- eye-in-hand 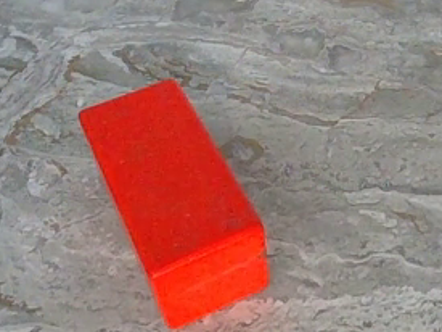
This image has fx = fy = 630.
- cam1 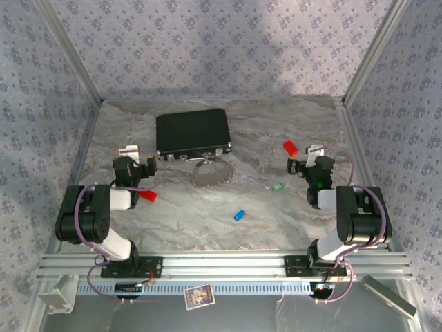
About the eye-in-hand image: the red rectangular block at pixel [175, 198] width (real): 0.030 m
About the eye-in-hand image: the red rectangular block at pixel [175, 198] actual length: 0.065 m
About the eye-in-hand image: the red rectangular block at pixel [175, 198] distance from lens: 0.156 m
